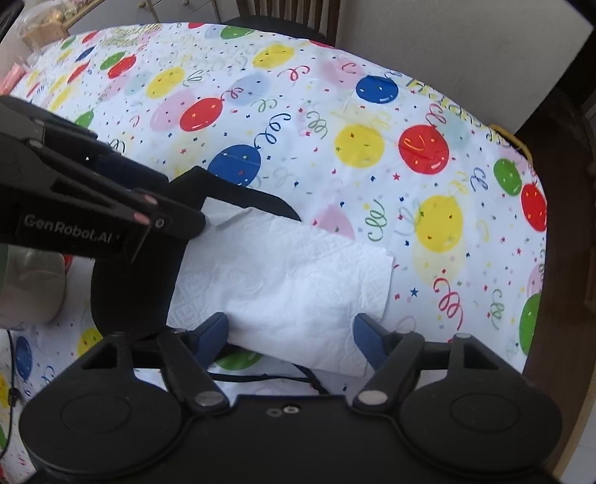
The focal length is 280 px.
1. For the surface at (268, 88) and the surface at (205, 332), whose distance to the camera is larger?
The surface at (268, 88).
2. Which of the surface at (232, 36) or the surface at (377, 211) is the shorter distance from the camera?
The surface at (377, 211).
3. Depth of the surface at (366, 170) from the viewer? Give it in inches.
7.6 inches.
